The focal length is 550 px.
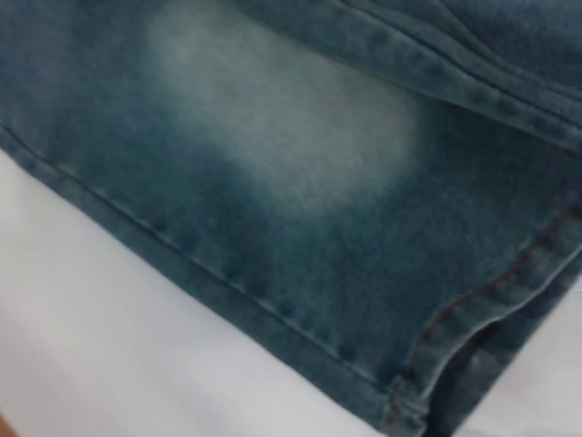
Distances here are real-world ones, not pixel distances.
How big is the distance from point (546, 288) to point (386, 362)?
0.236ft

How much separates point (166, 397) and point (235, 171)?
117 millimetres

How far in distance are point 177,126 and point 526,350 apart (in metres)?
0.205

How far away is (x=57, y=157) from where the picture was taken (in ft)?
1.072

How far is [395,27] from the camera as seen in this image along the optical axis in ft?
0.771

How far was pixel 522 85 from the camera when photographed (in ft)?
0.701

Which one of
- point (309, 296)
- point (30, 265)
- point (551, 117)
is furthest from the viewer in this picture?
point (30, 265)

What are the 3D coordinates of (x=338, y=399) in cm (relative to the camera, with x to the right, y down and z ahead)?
(1.8, 7.9, 24.2)

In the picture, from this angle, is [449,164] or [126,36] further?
[126,36]

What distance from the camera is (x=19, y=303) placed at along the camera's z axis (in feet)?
1.037

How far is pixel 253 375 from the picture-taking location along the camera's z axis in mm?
260

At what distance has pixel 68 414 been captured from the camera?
0.950 ft

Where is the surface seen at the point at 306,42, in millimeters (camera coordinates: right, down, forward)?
(4, -83, 260)

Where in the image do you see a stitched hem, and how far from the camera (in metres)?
(491, 301), 0.229 metres

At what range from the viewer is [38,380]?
300 millimetres

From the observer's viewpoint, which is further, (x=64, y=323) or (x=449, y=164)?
(x=64, y=323)

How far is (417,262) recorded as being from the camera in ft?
0.803

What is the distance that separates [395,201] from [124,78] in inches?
6.94
